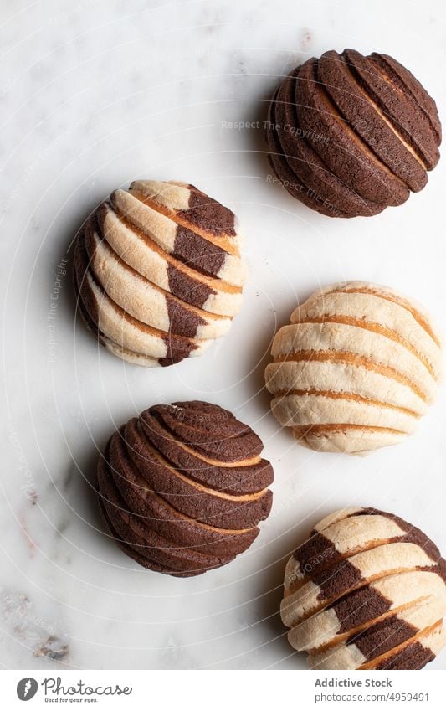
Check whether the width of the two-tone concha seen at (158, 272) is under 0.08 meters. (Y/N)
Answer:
N
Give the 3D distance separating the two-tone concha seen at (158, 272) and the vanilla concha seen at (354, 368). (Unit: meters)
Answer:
Looks like 0.121 meters.
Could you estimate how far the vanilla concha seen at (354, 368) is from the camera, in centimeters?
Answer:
Estimated at 65.4 centimeters.
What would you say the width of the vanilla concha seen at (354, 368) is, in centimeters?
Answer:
It's about 10.3 centimeters across.
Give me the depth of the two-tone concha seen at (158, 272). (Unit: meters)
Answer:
It's about 0.648 meters away.
